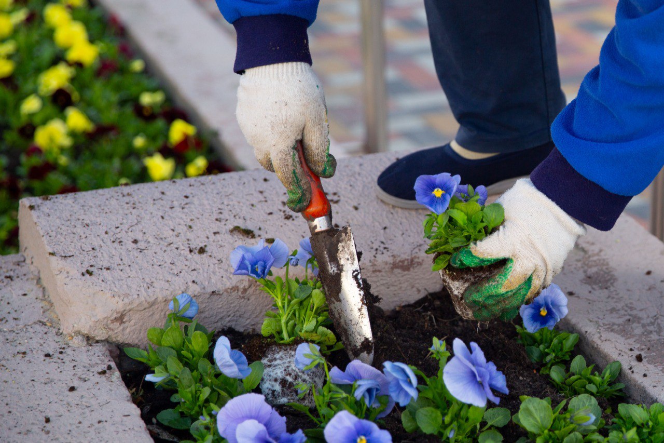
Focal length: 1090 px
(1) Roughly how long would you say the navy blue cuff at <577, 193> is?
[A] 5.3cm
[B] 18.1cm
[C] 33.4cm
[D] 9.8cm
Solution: D
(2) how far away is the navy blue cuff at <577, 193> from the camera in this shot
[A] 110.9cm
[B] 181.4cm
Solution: A
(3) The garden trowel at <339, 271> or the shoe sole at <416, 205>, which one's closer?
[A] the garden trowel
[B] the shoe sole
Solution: A
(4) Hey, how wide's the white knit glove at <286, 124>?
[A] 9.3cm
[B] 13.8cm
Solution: A
